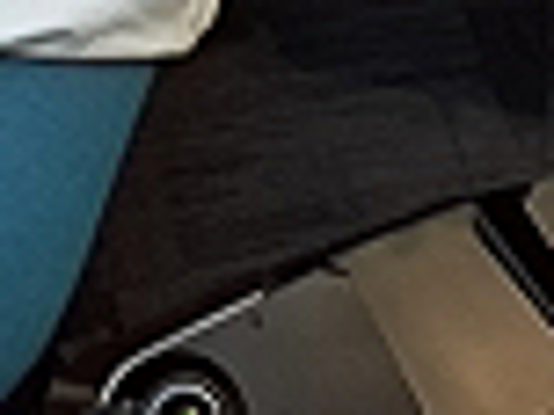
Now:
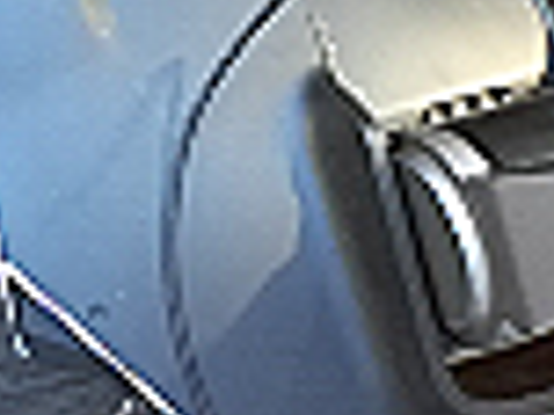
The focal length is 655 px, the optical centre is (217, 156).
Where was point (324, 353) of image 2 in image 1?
out of view
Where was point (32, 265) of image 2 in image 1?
out of view
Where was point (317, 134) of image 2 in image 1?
out of view
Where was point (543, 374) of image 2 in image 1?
out of view
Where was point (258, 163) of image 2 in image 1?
out of view
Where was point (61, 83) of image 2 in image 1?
out of view
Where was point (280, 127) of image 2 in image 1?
out of view
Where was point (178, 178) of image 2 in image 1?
out of view
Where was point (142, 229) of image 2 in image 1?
out of view
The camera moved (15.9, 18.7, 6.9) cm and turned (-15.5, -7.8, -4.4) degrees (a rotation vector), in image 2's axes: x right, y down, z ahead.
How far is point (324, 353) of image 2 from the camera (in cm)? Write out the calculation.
Same point in image 1: out of view, so can't triangulate
Depth ≈ 39.3 cm
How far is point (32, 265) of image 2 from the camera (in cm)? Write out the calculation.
Same point in image 1: out of view, so can't triangulate
Depth ≈ 37.9 cm
